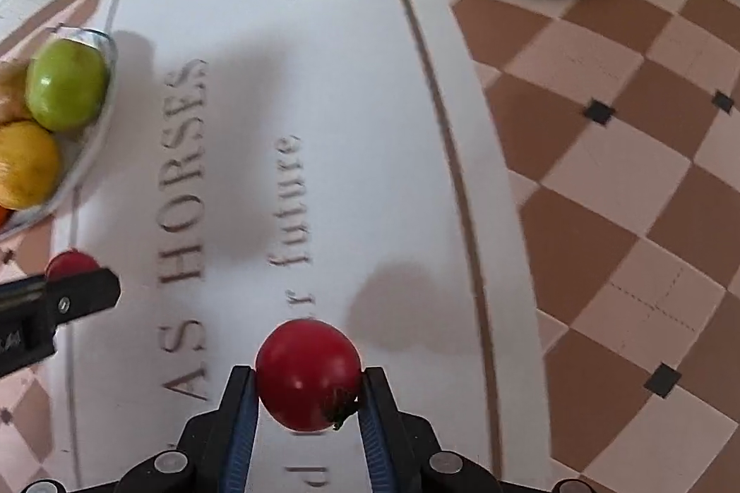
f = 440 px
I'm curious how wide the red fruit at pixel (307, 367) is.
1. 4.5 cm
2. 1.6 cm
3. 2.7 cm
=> 3
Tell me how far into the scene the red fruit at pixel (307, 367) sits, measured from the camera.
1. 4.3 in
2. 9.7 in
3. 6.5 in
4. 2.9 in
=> 1
